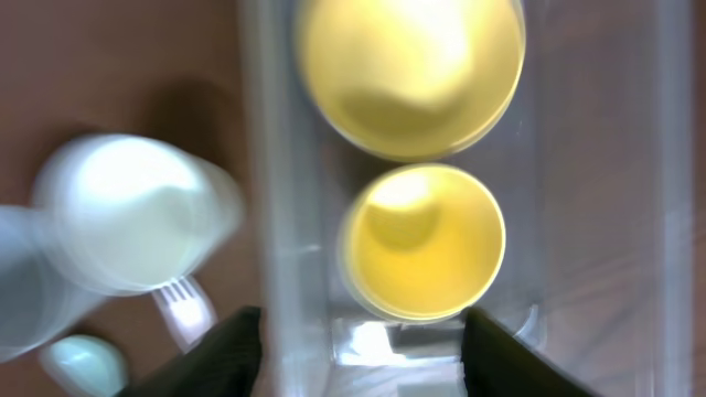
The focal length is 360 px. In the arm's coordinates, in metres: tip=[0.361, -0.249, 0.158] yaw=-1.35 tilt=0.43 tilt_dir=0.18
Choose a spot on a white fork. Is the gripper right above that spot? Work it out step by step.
White fork: at (182, 301)
Going straight down, the gripper lands at: (349, 239)
Offset right in the picture: about -0.125 m
Offset up in the picture: about -0.048 m
Picture right, in the arm's axes = (cos(yaw), sin(yaw)) = (cos(-1.35), sin(-1.35)) = (0.219, -0.976)
Picture up, in the arm's axes = (-sin(yaw), cos(yaw)) = (0.976, 0.219)
Move = offset right * picture right + offset up * picture up = -0.125 * (0.219, -0.976) + (-0.048) * (0.976, 0.219) = (-0.074, 0.111) m
New position = tip + move = (0.361, -0.249) + (-0.074, 0.111) = (0.287, -0.138) m
Length of the move = sqrt((-0.074)^2 + 0.111^2) = 0.133 m
Lined up (within 0.02 m)? 0.133 >= 0.02, so no
